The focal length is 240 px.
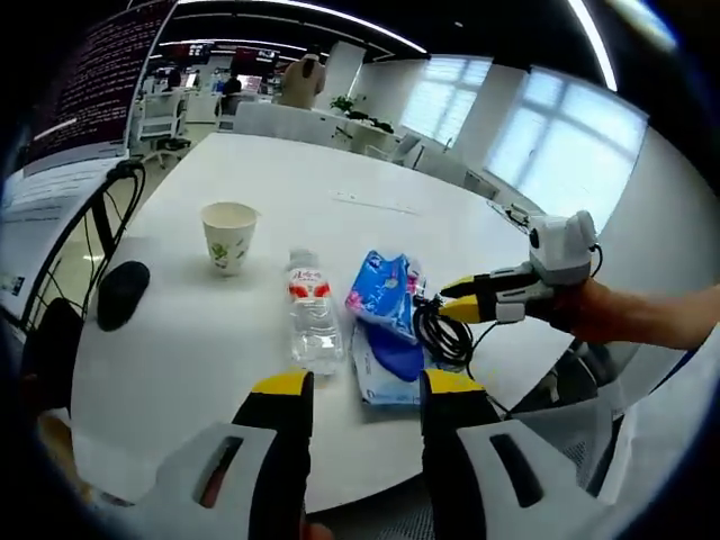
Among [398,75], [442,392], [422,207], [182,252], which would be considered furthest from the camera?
[398,75]

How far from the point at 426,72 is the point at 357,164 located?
13.749 ft

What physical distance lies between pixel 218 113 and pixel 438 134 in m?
3.141

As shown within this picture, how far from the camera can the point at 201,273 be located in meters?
0.262

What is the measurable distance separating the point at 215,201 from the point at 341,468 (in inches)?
19.00

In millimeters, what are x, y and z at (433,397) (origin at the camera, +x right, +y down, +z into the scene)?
(23, 45, 72)

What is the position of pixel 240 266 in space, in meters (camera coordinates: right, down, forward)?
(-0.168, -0.003, 0.283)

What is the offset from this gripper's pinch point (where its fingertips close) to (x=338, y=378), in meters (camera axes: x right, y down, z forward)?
(-0.029, 0.068, 0.110)

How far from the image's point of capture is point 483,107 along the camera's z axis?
8.006 ft

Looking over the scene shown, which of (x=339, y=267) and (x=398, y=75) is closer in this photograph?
(x=339, y=267)

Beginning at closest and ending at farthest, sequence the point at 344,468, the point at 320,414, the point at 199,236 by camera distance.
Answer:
the point at 344,468 < the point at 320,414 < the point at 199,236

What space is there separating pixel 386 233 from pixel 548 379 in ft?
4.431

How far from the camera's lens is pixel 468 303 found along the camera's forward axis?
0.232m

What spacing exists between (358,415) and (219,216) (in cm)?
28.9

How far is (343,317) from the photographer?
0.998 ft

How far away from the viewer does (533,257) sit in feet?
0.731

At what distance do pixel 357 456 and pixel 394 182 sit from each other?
0.898m

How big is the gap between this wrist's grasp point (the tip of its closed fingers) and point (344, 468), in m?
0.138

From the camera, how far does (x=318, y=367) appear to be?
0.753 ft

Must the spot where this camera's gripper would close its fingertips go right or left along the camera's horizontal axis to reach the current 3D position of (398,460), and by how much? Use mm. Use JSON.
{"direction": "right", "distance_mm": 34}

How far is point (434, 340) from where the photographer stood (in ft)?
0.997

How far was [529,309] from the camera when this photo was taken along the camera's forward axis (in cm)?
19.9

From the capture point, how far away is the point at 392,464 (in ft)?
0.568

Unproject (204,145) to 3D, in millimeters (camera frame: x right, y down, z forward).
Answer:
(-577, -433, 611)

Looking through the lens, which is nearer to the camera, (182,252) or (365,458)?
(365,458)

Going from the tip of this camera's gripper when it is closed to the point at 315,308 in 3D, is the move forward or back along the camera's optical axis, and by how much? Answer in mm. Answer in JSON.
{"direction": "forward", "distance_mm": 114}

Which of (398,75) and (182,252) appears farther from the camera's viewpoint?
(398,75)
